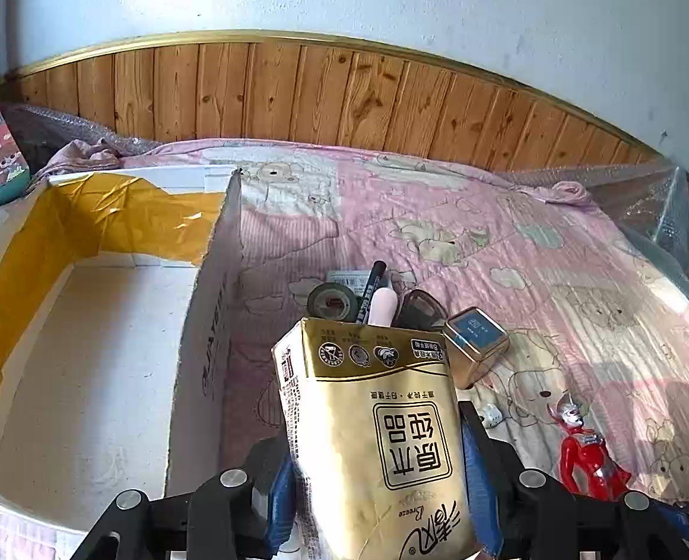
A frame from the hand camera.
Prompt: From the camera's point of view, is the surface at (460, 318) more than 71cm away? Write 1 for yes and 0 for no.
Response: 0

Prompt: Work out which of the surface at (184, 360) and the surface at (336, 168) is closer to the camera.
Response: the surface at (184, 360)

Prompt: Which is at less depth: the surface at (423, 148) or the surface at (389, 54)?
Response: the surface at (389, 54)

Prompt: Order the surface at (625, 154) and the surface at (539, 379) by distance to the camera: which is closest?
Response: the surface at (539, 379)

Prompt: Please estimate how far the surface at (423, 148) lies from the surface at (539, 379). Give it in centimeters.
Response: about 51.5cm

